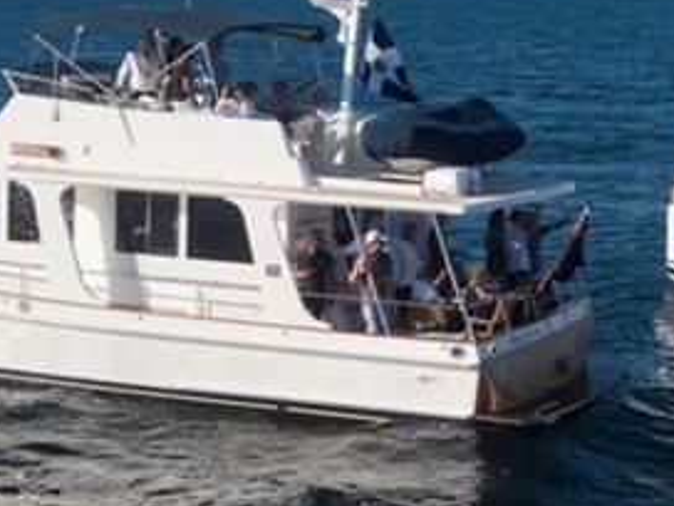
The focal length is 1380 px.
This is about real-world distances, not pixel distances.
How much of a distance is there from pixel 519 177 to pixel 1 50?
6317 centimetres

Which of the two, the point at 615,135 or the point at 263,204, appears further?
the point at 615,135

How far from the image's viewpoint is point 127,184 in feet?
59.6

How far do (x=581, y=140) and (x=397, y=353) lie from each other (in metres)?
25.4

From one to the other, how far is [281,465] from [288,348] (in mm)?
1627

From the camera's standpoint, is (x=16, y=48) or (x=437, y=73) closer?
(x=437, y=73)

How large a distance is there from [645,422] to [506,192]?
12.0 feet

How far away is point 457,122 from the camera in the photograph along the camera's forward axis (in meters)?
17.4

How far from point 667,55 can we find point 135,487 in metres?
64.2

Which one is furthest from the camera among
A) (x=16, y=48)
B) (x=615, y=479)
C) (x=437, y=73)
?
(x=16, y=48)

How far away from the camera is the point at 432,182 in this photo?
56.1ft

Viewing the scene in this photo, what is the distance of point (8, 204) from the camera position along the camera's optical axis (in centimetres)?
1927

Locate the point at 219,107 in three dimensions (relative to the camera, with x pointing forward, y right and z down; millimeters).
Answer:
(18307, -1523, -1906)

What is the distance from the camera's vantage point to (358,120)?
19.1m

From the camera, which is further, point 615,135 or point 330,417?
point 615,135

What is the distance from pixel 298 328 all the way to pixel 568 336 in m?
3.48

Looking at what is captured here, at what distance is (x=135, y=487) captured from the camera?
16228 mm

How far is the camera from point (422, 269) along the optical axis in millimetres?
18318

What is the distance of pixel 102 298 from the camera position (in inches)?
740

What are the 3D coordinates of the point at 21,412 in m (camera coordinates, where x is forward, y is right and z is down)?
(18.64, -4.04, 2.05)

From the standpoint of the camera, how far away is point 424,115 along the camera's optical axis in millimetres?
17460

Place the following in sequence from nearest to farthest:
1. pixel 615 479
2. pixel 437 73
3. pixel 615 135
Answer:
pixel 615 479
pixel 615 135
pixel 437 73

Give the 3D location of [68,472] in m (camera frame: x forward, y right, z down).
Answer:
(16.74, -3.09, 2.53)
